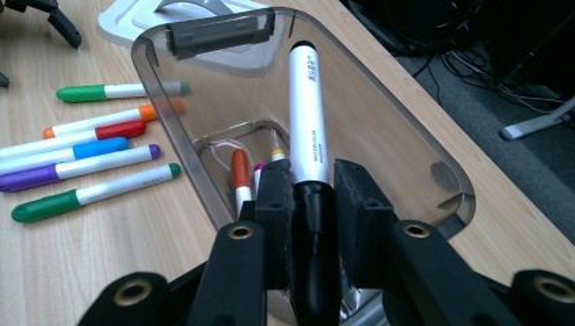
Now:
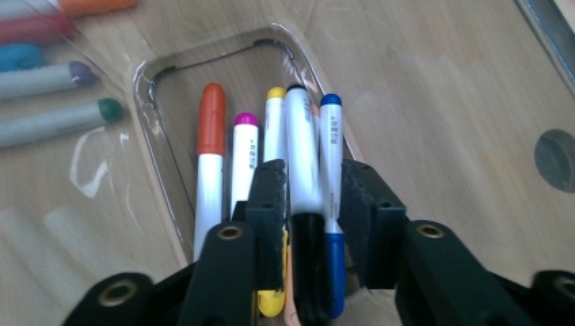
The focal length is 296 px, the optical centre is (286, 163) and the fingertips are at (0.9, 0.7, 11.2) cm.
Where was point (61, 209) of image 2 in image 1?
[144, 234]
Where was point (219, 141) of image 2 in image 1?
[247, 179]
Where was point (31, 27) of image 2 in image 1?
[123, 128]
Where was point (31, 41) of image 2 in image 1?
[123, 135]
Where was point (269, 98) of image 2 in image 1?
[273, 154]
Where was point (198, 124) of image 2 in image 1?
[232, 172]
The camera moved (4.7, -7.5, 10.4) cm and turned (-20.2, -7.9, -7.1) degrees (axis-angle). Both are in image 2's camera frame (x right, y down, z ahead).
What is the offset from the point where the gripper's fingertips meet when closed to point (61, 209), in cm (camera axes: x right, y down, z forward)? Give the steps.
Same point in image 1: (144, 234)
Lens distortion: small
With the camera's turn undone = (144, 234) rotated by (20.2, 7.9, 7.1) degrees = (192, 113)
Shift in x = 192 - 61 = 131 px
Pixels from centre = 192 - 286 = -94 px
Depth = (focal length * move right - pixels from centre * move ahead) / shift = (296 * 4.7 - (-94) * 10.4) / 131 = (1391.2 - (-977.6)) / 131 = 2368.8 / 131 = 18.1 cm
Right of the camera ~ -13.9 cm
Down from the camera ~ 2.9 cm
From the fingertips = (right, down, depth) - fingertips = (-13.9, 2.9, 18.1) - (0.9, 0.7, 11.2) = (-14.8, 2.2, 6.9) cm
If I closed now, would that point be between the fingertips? no
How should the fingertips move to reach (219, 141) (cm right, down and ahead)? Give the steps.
Same point in image 1: (247, 179)
Lens distortion: small
With the camera's turn undone = (247, 179) rotated by (20.2, 7.9, 7.1) degrees = (292, 70)
Shift in x = 292 - 219 = 73 px
Pixels from centre = 292 - 286 = 6 px
Depth = (focal length * move right - pixels from centre * move ahead) / shift = (296 * 4.7 - 6 * 10.4) / 73 = (1391.2 - 62.4) / 73 = 1328.8 / 73 = 18.2 cm
Right of the camera = (x - centre x) * depth / focal length = (219 - 286) * 18.2 / 296 = -4.1 cm
Down from the camera = (y - centre y) * depth / focal length = (141 - 163) * 18.2 / 296 = -1.4 cm
From the fingertips = (right, down, depth) - fingertips = (-4.1, -1.4, 18.2) - (0.9, 0.7, 11.2) = (-5.0, -2.1, 7.0) cm
If I closed now, would that point be between the fingertips? no
